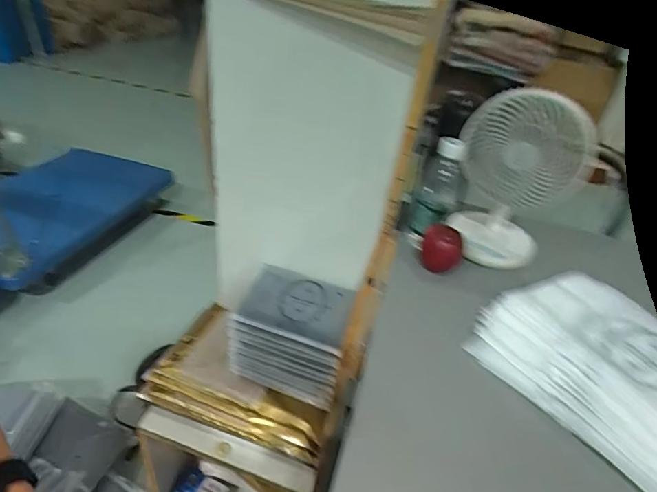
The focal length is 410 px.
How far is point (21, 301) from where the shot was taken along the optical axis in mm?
1352

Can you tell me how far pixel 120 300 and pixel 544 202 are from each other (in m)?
1.386

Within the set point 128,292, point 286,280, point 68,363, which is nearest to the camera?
point 286,280

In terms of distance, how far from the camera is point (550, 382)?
464mm

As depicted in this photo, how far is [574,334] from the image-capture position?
0.529m

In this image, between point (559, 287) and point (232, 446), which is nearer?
point (559, 287)

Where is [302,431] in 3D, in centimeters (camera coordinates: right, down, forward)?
(-4.8, 34.2, 75.5)

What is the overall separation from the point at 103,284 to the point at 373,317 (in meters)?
1.239

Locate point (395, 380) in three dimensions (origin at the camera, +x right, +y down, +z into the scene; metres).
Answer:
(0.106, 0.211, 0.643)

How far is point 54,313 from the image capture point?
137.3cm

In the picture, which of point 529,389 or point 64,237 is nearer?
point 529,389

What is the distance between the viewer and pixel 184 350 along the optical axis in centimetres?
82.2

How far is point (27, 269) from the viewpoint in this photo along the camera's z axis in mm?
1266

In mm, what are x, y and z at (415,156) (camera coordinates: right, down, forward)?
(138, -143, 650)

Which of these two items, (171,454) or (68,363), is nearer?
(171,454)

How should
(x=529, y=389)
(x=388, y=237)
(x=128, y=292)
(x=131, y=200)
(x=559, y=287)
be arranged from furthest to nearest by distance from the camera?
(x=131, y=200)
(x=128, y=292)
(x=388, y=237)
(x=559, y=287)
(x=529, y=389)

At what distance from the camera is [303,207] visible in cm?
103.7

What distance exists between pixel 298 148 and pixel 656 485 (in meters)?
0.805

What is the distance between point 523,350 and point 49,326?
57.19 inches

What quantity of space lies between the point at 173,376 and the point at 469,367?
53.4 centimetres

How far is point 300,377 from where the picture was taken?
30.50 inches

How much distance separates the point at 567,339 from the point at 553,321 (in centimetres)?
3.0

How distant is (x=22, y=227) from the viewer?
1.361m
